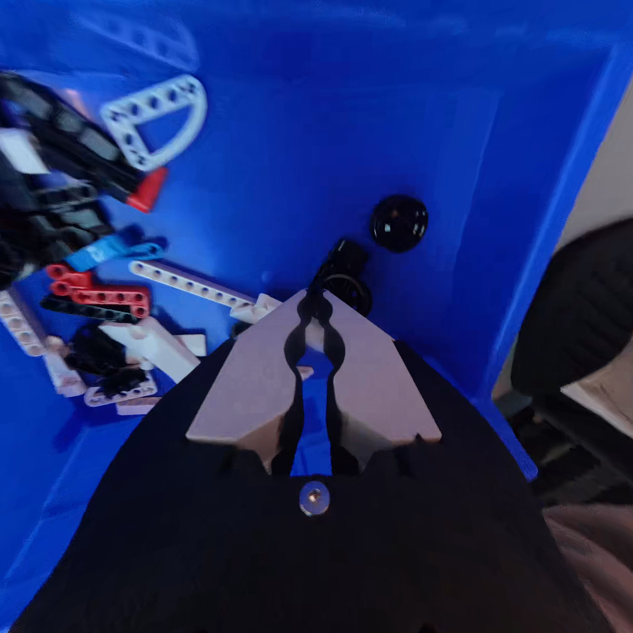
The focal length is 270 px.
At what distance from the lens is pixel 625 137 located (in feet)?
0.585

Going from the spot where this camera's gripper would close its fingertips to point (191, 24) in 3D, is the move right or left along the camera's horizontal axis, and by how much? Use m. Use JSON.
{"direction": "left", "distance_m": 0.036}

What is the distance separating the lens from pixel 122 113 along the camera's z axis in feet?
0.351

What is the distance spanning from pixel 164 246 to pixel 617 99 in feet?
0.691

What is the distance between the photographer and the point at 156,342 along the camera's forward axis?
14.7 cm

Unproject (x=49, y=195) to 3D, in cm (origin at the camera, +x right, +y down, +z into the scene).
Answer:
(-11.3, -5.1, 11.2)

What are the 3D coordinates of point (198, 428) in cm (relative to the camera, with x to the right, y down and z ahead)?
(-2.9, 2.8, 6.7)

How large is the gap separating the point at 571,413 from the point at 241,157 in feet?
2.180

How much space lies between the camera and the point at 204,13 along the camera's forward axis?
0.073 metres

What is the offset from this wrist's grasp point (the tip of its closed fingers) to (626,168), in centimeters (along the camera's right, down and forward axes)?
(22.3, -9.2, 3.8)

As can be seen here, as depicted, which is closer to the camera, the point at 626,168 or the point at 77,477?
the point at 77,477

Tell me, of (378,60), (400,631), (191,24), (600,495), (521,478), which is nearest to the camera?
(400,631)

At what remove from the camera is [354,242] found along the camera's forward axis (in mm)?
162

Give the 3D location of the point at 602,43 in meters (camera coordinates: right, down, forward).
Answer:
(0.106, -0.101, 0.098)

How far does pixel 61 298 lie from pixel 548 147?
0.804 ft

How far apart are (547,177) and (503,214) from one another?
2.5 centimetres

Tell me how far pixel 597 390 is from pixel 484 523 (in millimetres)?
485

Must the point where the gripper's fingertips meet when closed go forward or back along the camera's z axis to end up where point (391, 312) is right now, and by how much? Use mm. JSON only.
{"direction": "forward", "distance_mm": 44}

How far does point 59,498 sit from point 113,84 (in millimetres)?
202

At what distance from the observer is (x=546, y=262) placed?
14.5 cm

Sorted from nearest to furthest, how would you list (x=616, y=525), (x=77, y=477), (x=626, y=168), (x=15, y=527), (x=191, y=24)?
1. (x=191, y=24)
2. (x=15, y=527)
3. (x=77, y=477)
4. (x=626, y=168)
5. (x=616, y=525)

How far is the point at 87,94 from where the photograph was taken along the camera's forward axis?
104 millimetres

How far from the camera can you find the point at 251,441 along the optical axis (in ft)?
0.213

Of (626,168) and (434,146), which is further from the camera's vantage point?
(626,168)

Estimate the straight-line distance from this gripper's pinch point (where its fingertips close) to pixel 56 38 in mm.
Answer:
127

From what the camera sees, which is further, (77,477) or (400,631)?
(77,477)

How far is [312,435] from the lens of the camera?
172mm
